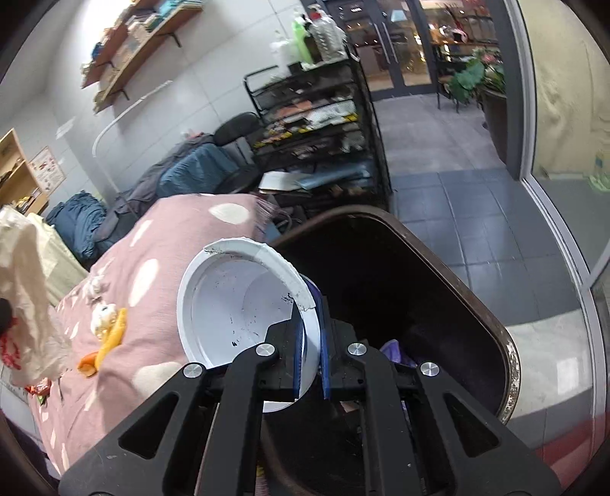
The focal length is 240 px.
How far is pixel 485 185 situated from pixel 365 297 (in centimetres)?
128.8

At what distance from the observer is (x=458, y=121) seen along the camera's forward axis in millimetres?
1966

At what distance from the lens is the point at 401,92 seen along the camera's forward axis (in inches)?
122.58

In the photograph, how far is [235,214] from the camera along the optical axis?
37.6 centimetres

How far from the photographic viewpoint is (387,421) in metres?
0.046

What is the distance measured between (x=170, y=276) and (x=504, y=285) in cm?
104.6

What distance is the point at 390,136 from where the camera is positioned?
2.098 metres

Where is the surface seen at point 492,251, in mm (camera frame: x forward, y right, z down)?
(810, 809, 19)

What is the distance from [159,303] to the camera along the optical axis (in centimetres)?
21.2

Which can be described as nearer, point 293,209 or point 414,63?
point 293,209

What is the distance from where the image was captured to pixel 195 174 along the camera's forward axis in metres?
1.024

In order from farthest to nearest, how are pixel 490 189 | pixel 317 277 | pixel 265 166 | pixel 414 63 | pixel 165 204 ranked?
pixel 414 63 → pixel 490 189 → pixel 265 166 → pixel 165 204 → pixel 317 277

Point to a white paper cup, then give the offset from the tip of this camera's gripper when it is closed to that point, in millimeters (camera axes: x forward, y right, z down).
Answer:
(236, 301), offset (11, -47, -2)

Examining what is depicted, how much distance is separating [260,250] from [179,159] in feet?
3.776

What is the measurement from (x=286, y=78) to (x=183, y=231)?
22.59 inches

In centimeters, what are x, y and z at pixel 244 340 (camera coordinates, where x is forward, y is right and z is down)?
(13.7, -4.1, 5.9)

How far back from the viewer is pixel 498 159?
130.2 centimetres

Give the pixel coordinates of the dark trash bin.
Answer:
(511, 351)
